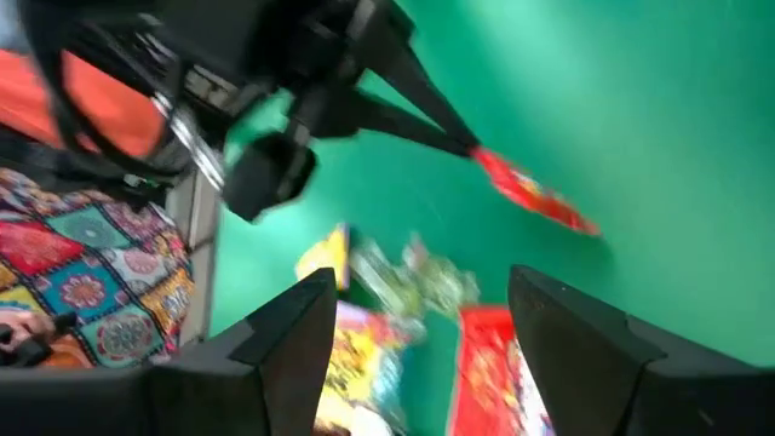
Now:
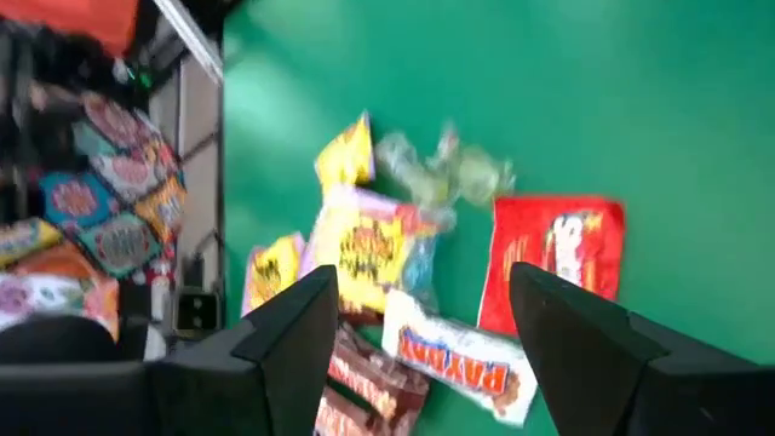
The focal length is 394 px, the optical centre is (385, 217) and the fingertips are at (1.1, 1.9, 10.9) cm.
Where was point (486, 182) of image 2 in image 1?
[452, 291]
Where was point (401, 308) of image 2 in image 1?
[368, 426]
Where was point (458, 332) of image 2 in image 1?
out of view
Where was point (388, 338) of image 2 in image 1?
out of view
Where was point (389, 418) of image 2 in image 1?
out of view
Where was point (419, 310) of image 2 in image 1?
[386, 430]
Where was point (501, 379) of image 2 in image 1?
out of view
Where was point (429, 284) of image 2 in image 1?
[397, 401]
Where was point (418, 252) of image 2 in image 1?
[387, 365]
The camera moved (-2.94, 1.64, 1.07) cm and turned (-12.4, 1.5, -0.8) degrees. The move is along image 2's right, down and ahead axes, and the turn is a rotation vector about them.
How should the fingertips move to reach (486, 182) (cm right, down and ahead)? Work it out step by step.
Match in image 1: (452, 291)
Lens distortion: small
Corrected for the turn = (452, 291) rotated by (12.4, -1.5, 0.8) degrees = (440, 206)
Parallax in x = 440 - 486 = -46 px
Pixels from centre = 440 - 385 = 55 px
Depth = (focal length × move right - pixels from centre × move ahead) / parallax = (394 × (-2.94) - 55 × 1.07) / (-46) = (-1158.36 - 58.85) / (-46) = -1217.21 / (-46) = 26.5 cm
Right of the camera = (x - centre x) × depth / focal length = (486 - 385) × 26.5 / 394 = 6.8 cm
Down from the camera = (y - centre y) × depth / focal length = (182 - 217) × 26.5 / 394 = -2.4 cm
From the fingertips = (right, down, depth) - fingertips = (6.8, -2.4, 26.5) - (1.1, 1.9, 10.9) = (5.7, -4.3, 15.6) cm
Between the fingers? no
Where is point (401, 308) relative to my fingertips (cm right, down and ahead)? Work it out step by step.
Match in image 1: (368, 426)
Lens distortion: small
Corrected for the turn = (368, 426) rotated by (12.4, -1.5, 0.8) degrees = (357, 327)
Parallax in x = 357 - 401 = -44 px
Pixels from centre = 357 - 385 = -28 px
Depth = (focal length × move right - pixels from centre × move ahead) / parallax = (394 × (-2.94) - (-28) × 1.07) / (-44) = (-1158.36 - (-29.96)) / (-44) = -1128.4 / (-44) = 25.6 cm
Right of the camera = (x - centre x) × depth / focal length = (401 - 385) × 25.6 / 394 = 1.0 cm
Down from the camera = (y - centre y) × depth / focal length = (308 - 217) × 25.6 / 394 = 5.9 cm
From the fingertips = (right, down, depth) - fingertips = (1.0, 5.9, 25.6) - (1.1, 1.9, 10.9) = (-0.1, 4.0, 14.7) cm
Between the fingers? no
